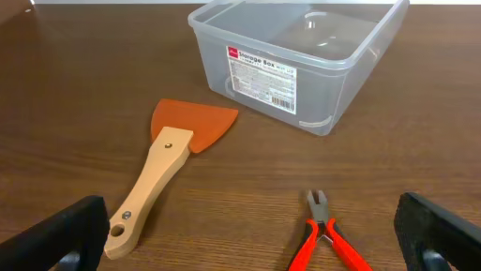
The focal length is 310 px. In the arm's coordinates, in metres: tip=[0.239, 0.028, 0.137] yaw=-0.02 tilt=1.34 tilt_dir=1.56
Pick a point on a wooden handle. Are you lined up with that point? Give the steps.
Wooden handle: at (169, 152)
Where the gripper would land if lowered straight down: below the picture
Gap right in the picture ≈ -0.085 m
Gap up in the picture ≈ 0.143 m
Picture right, in the arm's axes = (cos(yaw), sin(yaw)) = (cos(-0.02), sin(-0.02)) = (1.000, -0.020)
Picture up, in the arm's axes = (-sin(yaw), cos(yaw)) = (0.020, 1.000)
Move = gap right × picture right + gap up × picture up = -0.085 × (1.000, -0.020) + 0.143 × (0.020, 1.000) = (-0.082, 0.145) m
New position = tip + move = (0.239, 0.028) + (-0.082, 0.145) = (0.157, 0.173) m
Length of the move = √((-0.082)² + 0.145²) = 0.167 m
Lined up (within 0.02 m)? 0.167 ≥ 0.02, so no
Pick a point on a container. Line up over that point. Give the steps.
Container: at (295, 33)
Where the gripper would land if lowered straight down: below the picture
Gap right in the picture ≈ 0.064 m
Gap up in the picture ≈ 0.401 m
Picture right, in the arm's axes = (cos(yaw), sin(yaw)) = (cos(-0.02), sin(-0.02)) = (1.000, -0.020)
Picture up, in the arm's axes = (-sin(yaw), cos(yaw)) = (0.020, 1.000)
Move = gap right × picture right + gap up × picture up = 0.064 × (1.000, -0.020) + 0.401 × (0.020, 1.000) = (0.072, 0.400) m
New position = tip + move = (0.239, 0.028) + (0.072, 0.400) = (0.311, 0.428) m
Length of the move = √(0.072² + 0.400²) = 0.406 m
Lined up before moving (within 0.02 m)? 0.406 ≥ 0.02, so no
